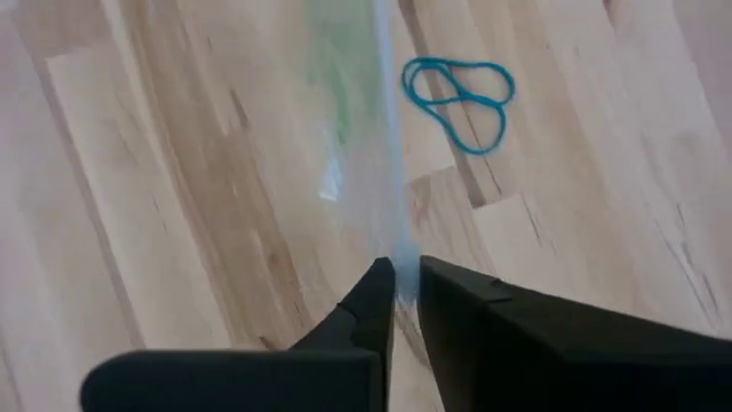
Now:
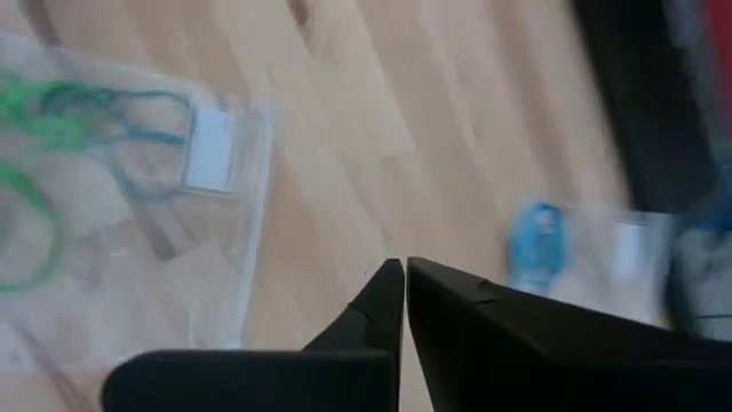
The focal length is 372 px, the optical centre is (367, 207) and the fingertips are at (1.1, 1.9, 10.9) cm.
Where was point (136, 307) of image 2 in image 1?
[451, 243]
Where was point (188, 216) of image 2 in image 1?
[498, 171]
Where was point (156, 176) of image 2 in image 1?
[477, 134]
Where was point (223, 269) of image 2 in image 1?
[524, 223]
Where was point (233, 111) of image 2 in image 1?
[542, 84]
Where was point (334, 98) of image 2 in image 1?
[636, 72]
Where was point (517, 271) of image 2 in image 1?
out of view
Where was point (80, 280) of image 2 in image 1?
[411, 214]
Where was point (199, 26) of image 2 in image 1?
[522, 13]
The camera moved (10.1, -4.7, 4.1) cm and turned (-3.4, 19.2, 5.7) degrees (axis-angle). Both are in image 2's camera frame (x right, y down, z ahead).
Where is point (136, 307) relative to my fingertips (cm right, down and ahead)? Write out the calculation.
In image 1: (451, 243)
Lens distortion: small
Corrected for the turn = (451, 243) rotated by (3.4, -19.2, -5.7) degrees = (327, 218)
Shift in x = 327 - 136 = 191 px
Pixels from centre = 327 - 367 = -40 px
Depth = (focal length · move right - pixels from centre · move ahead) / shift = (372 · 10.1 - (-40) · 4.1) / 191 = (3757.2 - (-164)) / 191 = 3921.2 / 191 = 20.5 cm
Right of the camera ≈ -12.9 cm
Down from the camera ≈ 5.6 cm
From the fingertips = (right, down, depth) - fingertips = (-12.9, 5.6, 20.5) - (1.1, 1.9, 10.9) = (-14.0, 3.7, 9.6) cm
Between the fingers? no
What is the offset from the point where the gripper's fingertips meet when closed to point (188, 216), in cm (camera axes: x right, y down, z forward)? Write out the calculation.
In image 1: (498, 171)
Lens distortion: small
Corrected for the turn = (498, 171) rotated by (3.4, -19.2, -5.7) degrees = (364, 145)
Shift in x = 364 - 188 = 176 px
Pixels from centre = 364 - 367 = -3 px
Depth = (focal length · move right - pixels from centre · move ahead) / shift = (372 · 10.1 - (-3) · 4.1) / 176 = (3757.2 - (-12.3)) / 176 = 3769.5 / 176 = 21.4 cm
Right of the camera = (x - centre x) · depth / focal length = (188 - 367) · 21.4 / 372 = -10.3 cm
Down from the camera = (y - centre y) · depth / focal length = (216 - 207) · 21.4 / 372 = 0.5 cm
From the fingertips = (right, down, depth) - fingertips = (-10.3, 0.5, 21.4) - (1.1, 1.9, 10.9) = (-11.4, -1.4, 10.5) cm
Between the fingers? no
